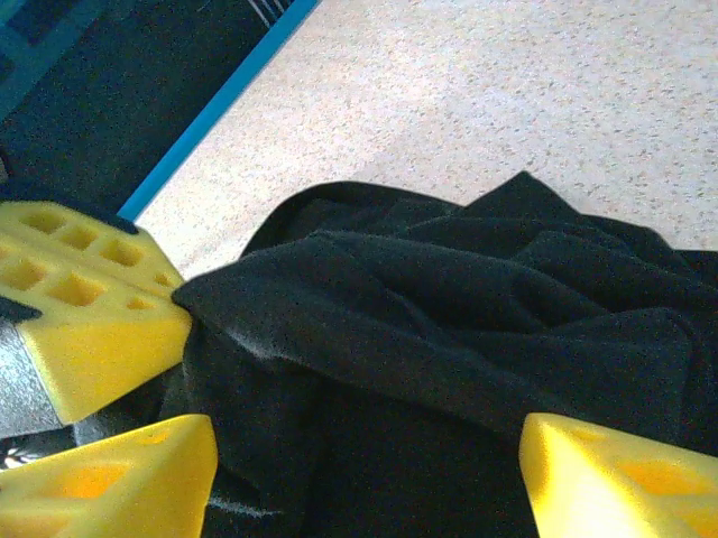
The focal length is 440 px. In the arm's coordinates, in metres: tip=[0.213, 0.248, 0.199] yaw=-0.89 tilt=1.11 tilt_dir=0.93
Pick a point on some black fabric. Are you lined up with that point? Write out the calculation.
Black fabric: at (377, 346)
Where the gripper would land if it went straight down: (526, 514)
Error right in the picture ≈ -0.003 m
Error up in the picture ≈ 0.026 m
Picture right, in the arm's axes = (cos(yaw), sin(yaw)) = (cos(-0.89), sin(-0.89)) = (0.629, -0.777)
Picture up, in the arm's axes = (-sin(yaw), cos(yaw)) = (0.777, 0.629)
Move = error right · picture right + error up · picture up = -0.003 · (0.629, -0.777) + 0.026 · (0.777, 0.629) = (0.018, 0.019) m
Target = tip + move = (0.213, 0.248) + (0.018, 0.019) = (0.231, 0.267) m
Distance to move = √(0.018² + 0.019²) = 0.026 m
Lined up (within 0.02 m)? 0.026 ≥ 0.02, so no
